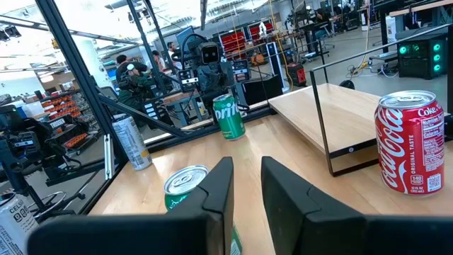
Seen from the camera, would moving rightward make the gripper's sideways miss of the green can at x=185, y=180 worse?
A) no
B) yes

B

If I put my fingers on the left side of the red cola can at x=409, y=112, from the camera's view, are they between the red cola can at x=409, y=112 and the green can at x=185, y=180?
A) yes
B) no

A

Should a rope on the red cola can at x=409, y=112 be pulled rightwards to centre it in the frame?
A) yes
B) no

B

